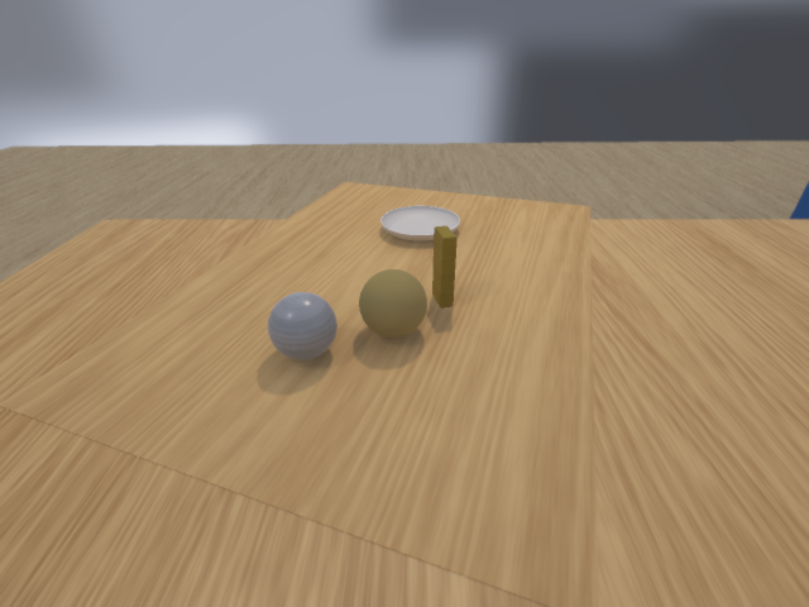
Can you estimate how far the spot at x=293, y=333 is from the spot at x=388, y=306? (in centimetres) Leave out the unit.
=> 5.5
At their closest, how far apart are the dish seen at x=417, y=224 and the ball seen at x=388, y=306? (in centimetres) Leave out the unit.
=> 10.7
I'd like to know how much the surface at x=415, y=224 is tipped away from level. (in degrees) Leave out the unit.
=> 0
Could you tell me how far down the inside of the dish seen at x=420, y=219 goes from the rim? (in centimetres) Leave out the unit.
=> 0.9
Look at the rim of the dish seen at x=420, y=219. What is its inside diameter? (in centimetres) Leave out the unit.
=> 7.4
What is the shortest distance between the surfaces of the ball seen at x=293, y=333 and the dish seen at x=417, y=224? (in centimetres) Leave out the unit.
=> 14.2
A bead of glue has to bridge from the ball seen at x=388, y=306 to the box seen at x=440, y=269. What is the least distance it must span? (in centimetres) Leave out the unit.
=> 2.0
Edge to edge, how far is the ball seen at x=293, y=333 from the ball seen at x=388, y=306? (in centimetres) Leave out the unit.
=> 1.5
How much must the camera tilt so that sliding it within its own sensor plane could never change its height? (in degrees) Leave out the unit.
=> 57
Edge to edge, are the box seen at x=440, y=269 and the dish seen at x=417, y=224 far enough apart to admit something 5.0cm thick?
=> Yes
